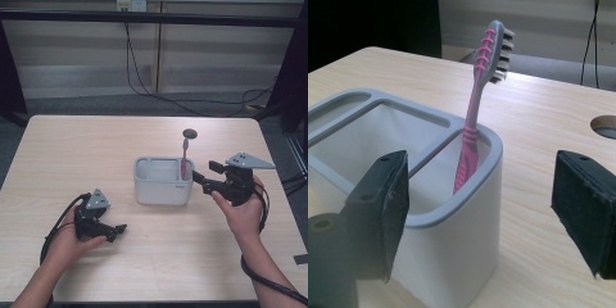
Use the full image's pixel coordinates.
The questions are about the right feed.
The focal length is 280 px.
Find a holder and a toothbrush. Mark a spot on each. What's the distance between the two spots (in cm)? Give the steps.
Holder: pixel (455, 218), depth ≈ 12.4 cm
Toothbrush: pixel (472, 115), depth ≈ 15.6 cm
Gap across the image ≈ 5.1 cm
Depth gap = 15.6 - 12.4 = 3.2 cm
Straight-line distance = sqrt(gap across the image^2 + depth gap^2) = sqrt(5.1^2 + 3.2^2) = 6.0 cm
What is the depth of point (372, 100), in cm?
20.7
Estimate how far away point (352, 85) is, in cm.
50.3
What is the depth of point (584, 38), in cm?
137.4
